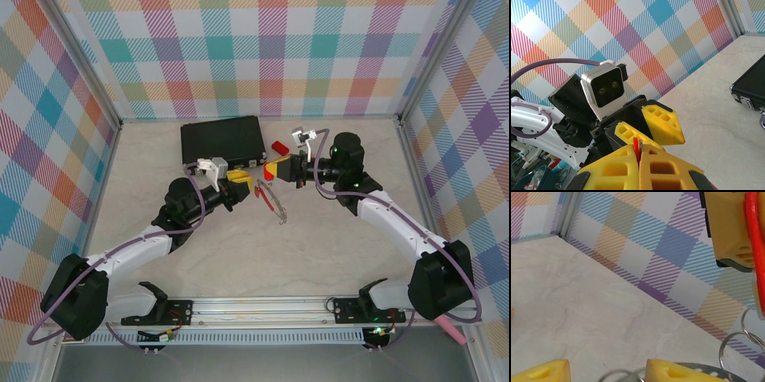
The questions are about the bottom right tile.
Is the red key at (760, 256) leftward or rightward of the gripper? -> right
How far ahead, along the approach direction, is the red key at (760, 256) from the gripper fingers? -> 1.9 cm
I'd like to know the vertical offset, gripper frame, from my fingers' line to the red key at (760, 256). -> up by 3.4 cm
